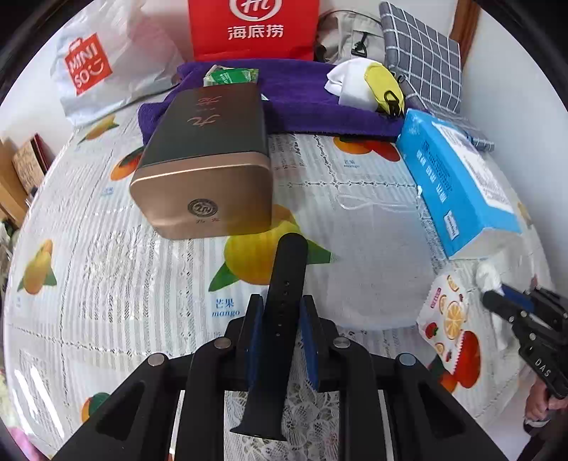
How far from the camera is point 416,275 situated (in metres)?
0.143

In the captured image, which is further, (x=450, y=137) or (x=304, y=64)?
(x=304, y=64)

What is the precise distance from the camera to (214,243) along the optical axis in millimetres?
146

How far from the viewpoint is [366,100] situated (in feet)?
0.705

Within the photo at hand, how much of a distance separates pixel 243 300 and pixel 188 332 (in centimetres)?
4.0

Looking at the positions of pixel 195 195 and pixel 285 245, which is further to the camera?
pixel 285 245

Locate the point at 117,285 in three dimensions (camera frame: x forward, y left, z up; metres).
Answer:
(0.123, 0.118, -0.028)

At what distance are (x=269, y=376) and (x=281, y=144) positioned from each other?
197mm

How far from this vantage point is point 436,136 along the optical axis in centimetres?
14.7

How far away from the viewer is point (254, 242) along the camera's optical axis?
148mm

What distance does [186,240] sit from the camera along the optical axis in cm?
14.5

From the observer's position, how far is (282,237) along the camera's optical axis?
0.479 ft

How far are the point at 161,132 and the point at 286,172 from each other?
109 millimetres

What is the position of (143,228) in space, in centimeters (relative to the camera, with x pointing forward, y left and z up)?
(14.7, 10.8, 1.4)

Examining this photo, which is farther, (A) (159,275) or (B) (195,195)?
(A) (159,275)

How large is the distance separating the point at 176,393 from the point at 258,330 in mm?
46

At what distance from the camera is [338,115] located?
188mm

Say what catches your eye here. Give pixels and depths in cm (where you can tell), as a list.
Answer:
- red bag (254, 28)
- yellow pouch (384, 84): 17.2 cm
- tissue (488, 277)
- purple towel (294, 95): 25.1 cm
- black rubber watch strap (284, 283): 12.7 cm
- white bag (103, 60)
